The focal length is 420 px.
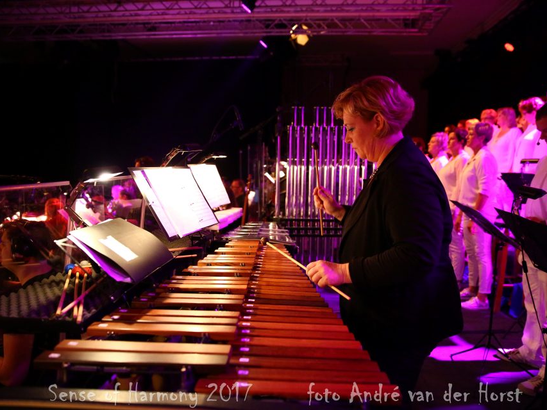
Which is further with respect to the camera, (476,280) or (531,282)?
(476,280)

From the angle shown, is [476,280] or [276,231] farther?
[476,280]

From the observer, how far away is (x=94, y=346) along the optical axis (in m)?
1.34

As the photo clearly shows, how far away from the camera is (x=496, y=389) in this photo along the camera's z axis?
321cm

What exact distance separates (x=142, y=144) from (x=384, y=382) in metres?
11.0

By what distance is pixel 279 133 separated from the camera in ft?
17.8

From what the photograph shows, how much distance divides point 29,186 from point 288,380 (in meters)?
1.36

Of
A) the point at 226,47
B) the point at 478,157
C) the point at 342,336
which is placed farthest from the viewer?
the point at 226,47

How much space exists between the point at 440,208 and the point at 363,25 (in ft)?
26.6

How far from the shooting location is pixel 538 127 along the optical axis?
311 centimetres

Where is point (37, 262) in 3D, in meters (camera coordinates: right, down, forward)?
(-1.23, 0.30, 2.23)

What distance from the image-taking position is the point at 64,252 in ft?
6.39

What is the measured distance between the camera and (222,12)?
294 inches

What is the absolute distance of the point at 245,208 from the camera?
18.5 ft

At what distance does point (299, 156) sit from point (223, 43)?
17.0ft

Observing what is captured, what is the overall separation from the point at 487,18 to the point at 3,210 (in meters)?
8.48

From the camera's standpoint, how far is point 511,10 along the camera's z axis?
701 cm

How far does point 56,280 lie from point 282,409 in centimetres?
118

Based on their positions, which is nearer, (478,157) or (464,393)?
(464,393)

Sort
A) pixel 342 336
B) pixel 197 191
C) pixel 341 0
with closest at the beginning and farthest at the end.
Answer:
pixel 342 336 → pixel 197 191 → pixel 341 0

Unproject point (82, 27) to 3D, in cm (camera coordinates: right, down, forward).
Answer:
(-378, -351, 843)

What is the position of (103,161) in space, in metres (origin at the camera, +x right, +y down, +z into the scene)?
(-4.50, -1.15, 11.27)

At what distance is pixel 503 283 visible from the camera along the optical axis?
5.12 m
